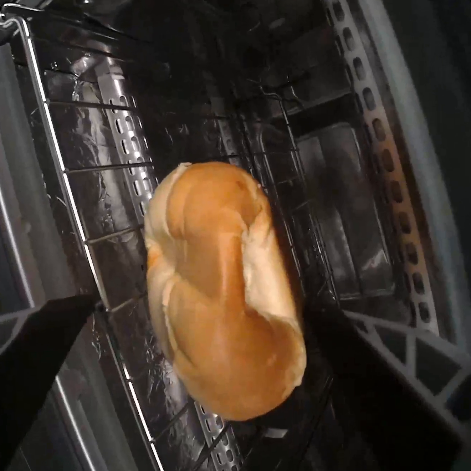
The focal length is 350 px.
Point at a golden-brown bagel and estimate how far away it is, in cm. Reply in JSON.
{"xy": [224, 315], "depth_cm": 10.8}
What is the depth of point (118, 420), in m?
0.162
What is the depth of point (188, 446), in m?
0.219
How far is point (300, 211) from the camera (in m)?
0.395
